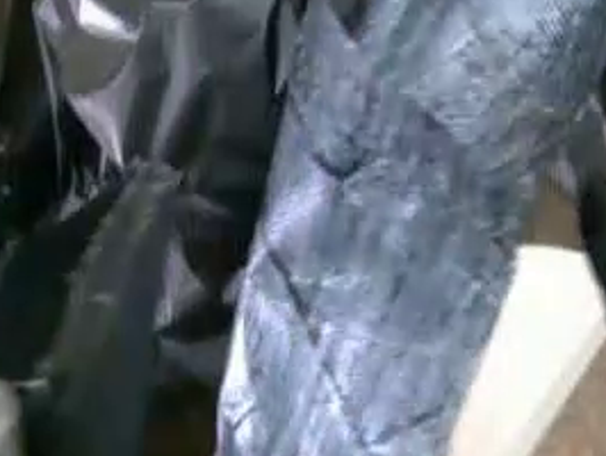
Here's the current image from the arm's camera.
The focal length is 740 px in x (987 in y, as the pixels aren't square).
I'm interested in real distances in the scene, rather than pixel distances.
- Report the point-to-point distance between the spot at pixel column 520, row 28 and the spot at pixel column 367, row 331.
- 0.05 meters.
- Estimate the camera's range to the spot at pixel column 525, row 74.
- 0.12 meters.
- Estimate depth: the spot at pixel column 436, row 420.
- 0.13 meters.
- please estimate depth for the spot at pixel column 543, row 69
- 0.12 meters.
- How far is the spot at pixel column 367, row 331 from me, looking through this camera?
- 0.13 meters.
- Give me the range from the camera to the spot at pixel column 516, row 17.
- 0.12 meters.
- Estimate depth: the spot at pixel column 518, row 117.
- 0.12 meters.
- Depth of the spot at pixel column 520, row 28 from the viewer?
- 0.12 meters.
